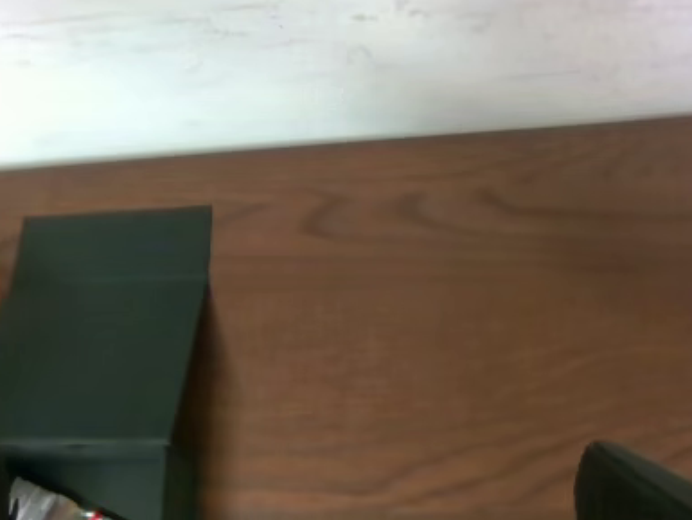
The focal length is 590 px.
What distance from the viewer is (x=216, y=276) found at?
54.5 centimetres

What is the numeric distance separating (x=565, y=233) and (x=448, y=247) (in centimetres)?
10.6

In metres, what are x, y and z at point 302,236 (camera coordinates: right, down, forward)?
(-0.043, -0.022, 0.561)

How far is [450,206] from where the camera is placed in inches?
22.54

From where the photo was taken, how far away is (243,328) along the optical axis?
1.711 ft

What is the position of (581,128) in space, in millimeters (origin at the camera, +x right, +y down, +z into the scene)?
(231, -130, 607)

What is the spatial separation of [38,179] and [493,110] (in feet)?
1.572

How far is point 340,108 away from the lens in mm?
586

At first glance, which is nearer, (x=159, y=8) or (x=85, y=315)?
(x=159, y=8)

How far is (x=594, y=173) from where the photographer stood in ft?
1.917

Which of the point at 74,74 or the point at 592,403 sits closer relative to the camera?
the point at 592,403

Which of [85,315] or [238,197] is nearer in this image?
[85,315]

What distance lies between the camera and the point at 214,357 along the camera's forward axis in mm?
511

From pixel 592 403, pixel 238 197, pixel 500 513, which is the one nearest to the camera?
pixel 500 513

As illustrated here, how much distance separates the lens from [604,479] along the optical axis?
90mm

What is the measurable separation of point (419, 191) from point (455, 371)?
17.9 cm

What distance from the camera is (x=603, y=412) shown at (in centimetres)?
48.7

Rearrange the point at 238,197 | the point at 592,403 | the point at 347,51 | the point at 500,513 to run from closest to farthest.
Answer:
the point at 500,513, the point at 592,403, the point at 347,51, the point at 238,197

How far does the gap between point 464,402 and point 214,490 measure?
21.8cm

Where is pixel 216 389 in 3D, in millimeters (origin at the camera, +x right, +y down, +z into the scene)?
(-113, 113, 498)

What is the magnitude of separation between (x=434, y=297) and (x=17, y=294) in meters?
0.396

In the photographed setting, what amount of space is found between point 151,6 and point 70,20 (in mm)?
74

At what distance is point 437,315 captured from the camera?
0.524 meters
